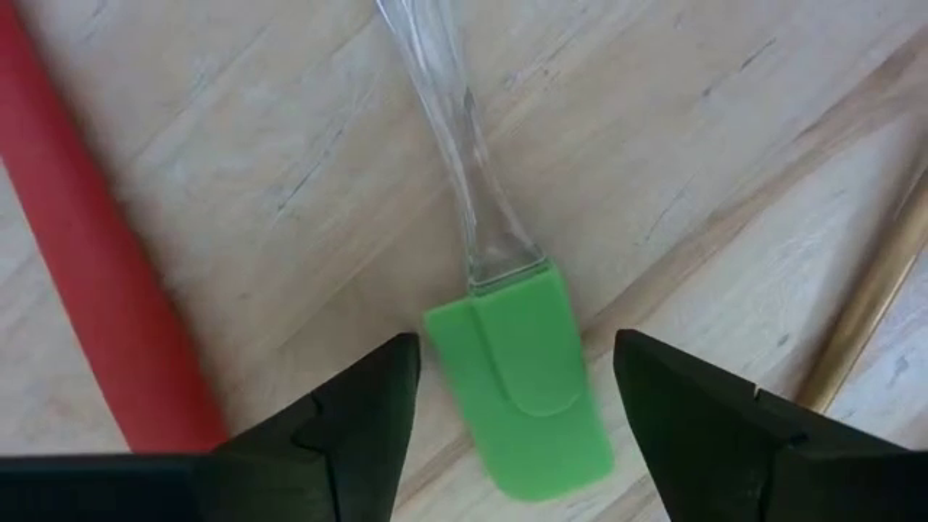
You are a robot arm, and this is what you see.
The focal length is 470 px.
end effector tip to the small green spatula at x=503, y=335 distance: 1.9 centimetres
